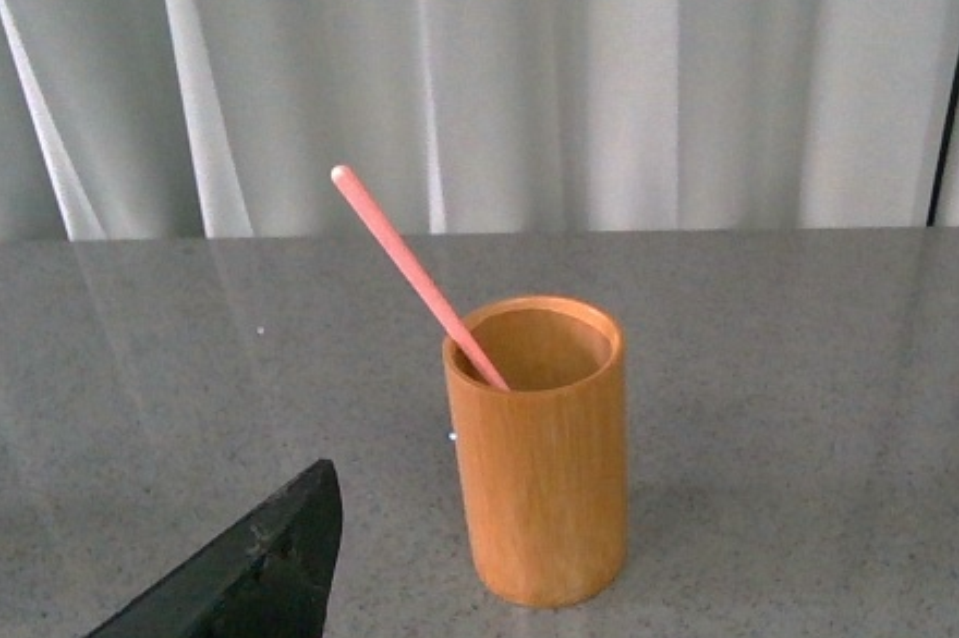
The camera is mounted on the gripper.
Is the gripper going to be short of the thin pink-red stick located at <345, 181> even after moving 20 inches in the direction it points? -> No.
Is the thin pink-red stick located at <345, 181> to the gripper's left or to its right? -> Left.
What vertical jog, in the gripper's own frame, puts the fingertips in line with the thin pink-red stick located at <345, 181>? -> Down 2.0 inches.
